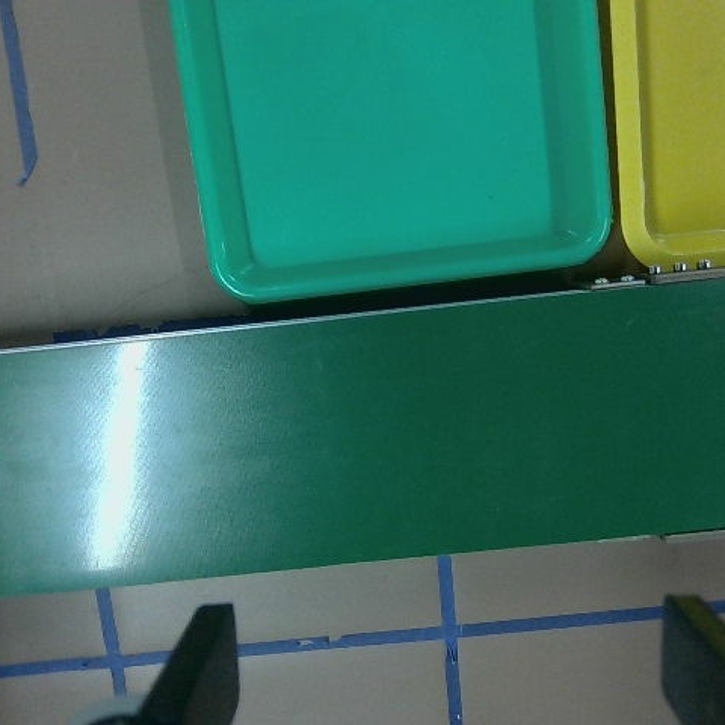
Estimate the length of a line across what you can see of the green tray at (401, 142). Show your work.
Physical size: about 25.1 cm
Opposite edges: (194, 152), (604, 124)
Size in pixels = sqrt((604 - 194)^2 + (152 - 124)^2) = 411 px
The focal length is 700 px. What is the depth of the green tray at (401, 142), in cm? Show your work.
Depth = focal length * physical size / size in pixels = 700 * 25.1 / 411 = 42.7 cm
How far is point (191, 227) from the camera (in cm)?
46.4
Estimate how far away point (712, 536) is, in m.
0.419
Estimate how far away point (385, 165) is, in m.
0.454
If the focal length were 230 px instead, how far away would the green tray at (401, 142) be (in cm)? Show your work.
Depth = focal length * physical size / size in pixels = 230 * 25.1 / 411 = 14.0 cm
